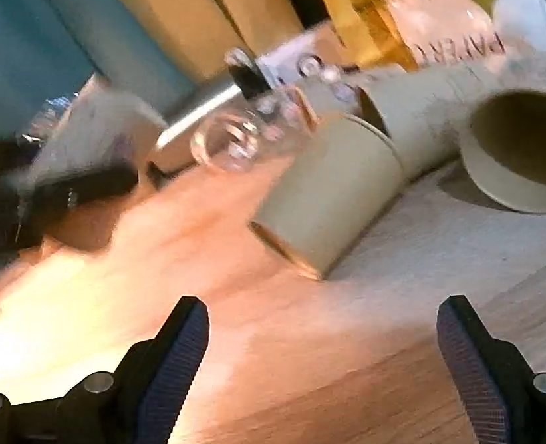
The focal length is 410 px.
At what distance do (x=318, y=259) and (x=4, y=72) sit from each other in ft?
1.889

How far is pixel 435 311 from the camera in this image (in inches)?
7.01

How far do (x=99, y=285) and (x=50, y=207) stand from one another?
10.26 inches

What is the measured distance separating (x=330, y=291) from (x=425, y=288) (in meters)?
0.057

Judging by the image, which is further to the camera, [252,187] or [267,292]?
[252,187]

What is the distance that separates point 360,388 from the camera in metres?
0.169

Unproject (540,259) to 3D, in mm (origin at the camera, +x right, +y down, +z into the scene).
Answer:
(123, 20, 161)

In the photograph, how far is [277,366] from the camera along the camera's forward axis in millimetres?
205

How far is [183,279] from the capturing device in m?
0.324

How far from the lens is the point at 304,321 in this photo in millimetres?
220

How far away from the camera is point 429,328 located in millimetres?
173

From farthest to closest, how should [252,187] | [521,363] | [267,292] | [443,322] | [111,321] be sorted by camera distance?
[252,187], [111,321], [267,292], [443,322], [521,363]

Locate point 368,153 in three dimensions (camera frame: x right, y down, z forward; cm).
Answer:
(5.2, -3.8, 21.8)

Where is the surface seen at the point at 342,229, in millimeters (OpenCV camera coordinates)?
(37, 4, 219)

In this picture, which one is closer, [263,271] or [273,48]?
[263,271]

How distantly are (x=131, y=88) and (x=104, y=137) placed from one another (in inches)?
14.41

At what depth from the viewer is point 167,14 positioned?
460 millimetres

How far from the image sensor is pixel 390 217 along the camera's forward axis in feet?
0.808

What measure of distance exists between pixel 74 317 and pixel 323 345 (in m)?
0.286

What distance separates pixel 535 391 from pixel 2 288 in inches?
29.40

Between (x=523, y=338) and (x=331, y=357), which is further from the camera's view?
(x=331, y=357)

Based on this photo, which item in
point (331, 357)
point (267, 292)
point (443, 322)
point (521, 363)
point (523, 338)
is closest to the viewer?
point (521, 363)

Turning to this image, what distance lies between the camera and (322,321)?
0.214 meters
